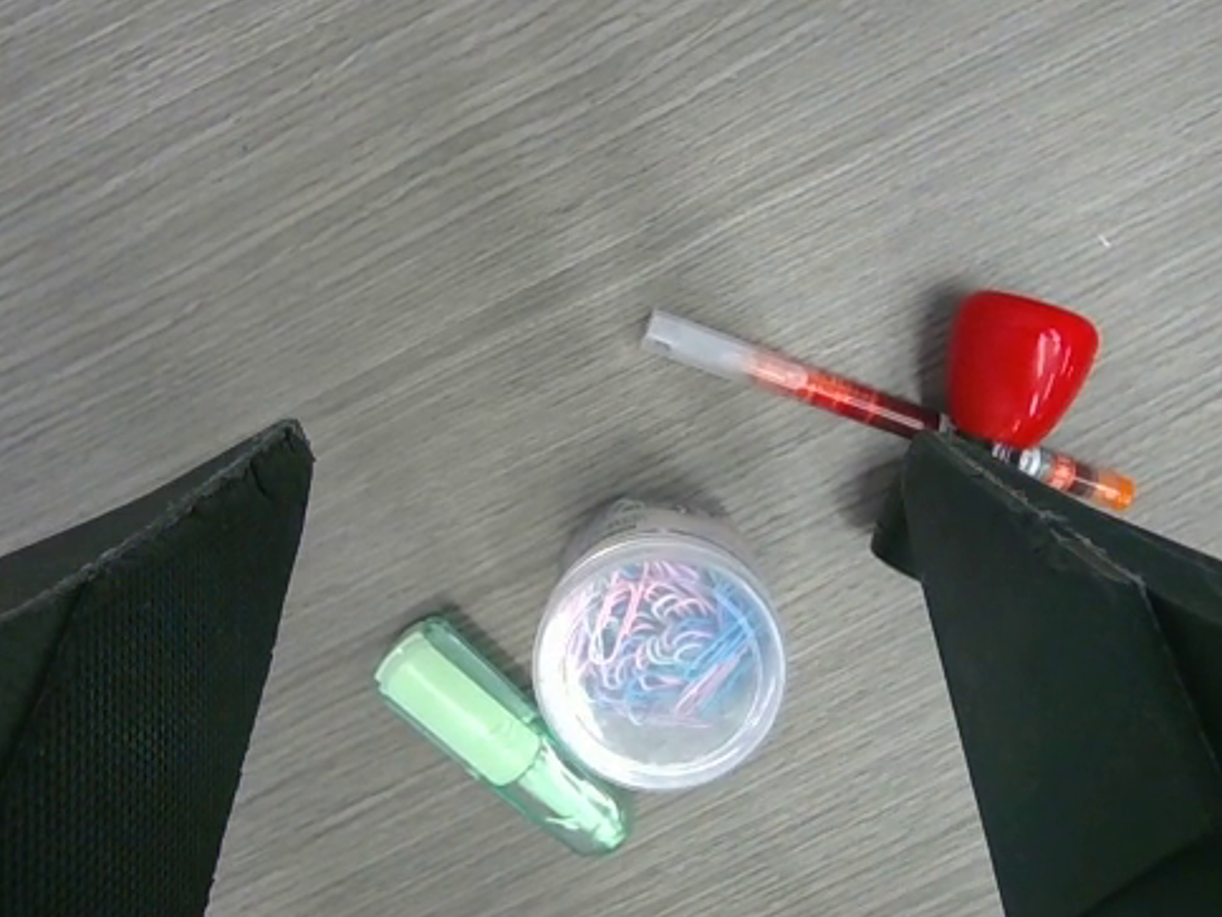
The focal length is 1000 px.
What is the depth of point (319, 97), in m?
0.268
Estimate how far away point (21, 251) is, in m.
0.271
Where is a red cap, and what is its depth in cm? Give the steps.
Pixel: (1021, 352)
Edges: (954, 350), (1076, 391)
Size in pixels = sqrt((1076 - 954)^2 + (391 - 350)^2) = 129 px
Physical size: about 3.1 cm
Distance from the camera = focal length * physical size / size in pixels = 1000 * 3.1 / 129 = 24.0 cm
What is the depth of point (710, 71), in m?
0.268
